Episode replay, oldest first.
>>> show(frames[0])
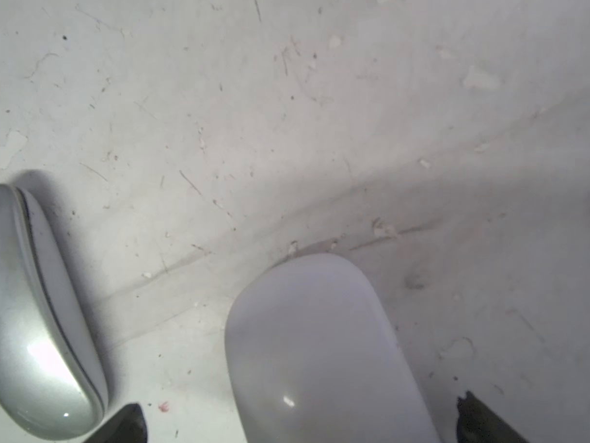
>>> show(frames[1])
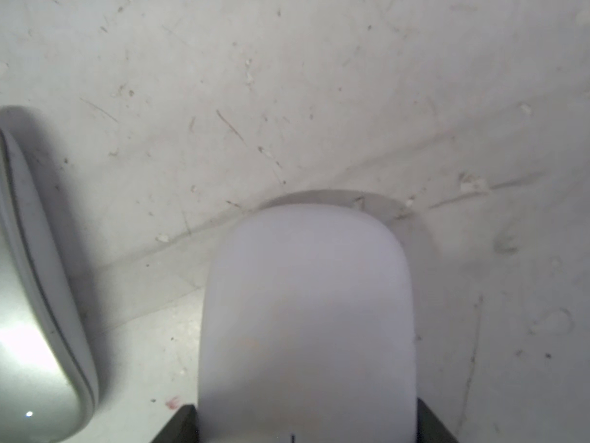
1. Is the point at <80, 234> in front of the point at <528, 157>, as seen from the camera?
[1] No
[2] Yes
[1]
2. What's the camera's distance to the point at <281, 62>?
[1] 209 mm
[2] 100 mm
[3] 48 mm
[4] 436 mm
[2]
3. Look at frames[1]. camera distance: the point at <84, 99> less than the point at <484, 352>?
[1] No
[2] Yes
[1]
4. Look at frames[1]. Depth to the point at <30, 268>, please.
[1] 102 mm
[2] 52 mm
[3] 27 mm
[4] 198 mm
[1]
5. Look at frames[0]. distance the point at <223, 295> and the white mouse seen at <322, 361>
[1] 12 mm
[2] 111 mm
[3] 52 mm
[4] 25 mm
[3]
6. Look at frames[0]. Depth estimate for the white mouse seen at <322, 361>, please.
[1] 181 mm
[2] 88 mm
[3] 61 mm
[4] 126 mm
[2]
